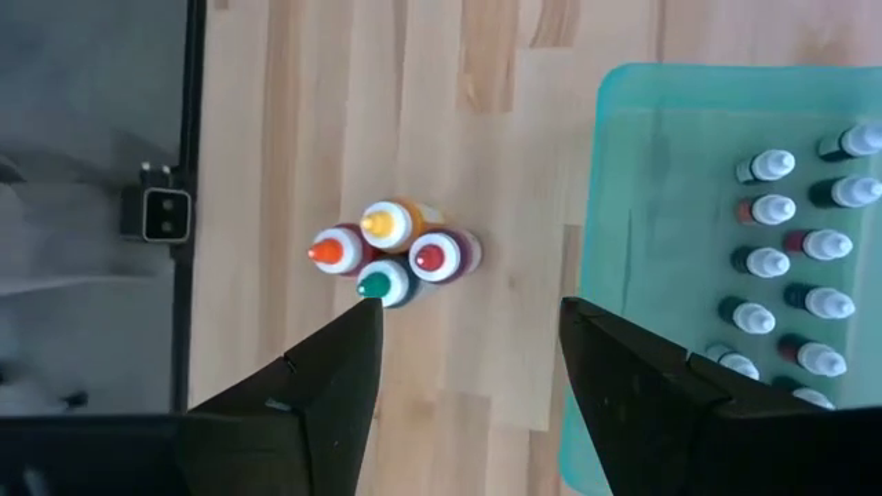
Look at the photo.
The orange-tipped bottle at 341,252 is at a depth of 10.3 inches.
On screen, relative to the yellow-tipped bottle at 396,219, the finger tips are lower.
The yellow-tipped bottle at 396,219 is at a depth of 10.0 inches.
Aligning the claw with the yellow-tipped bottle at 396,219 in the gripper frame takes 1.4 inches left and 0.8 inches down.
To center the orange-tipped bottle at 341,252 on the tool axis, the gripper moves 2.7 inches left and 1.6 inches down.
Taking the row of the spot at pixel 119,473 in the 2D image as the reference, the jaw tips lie above it.
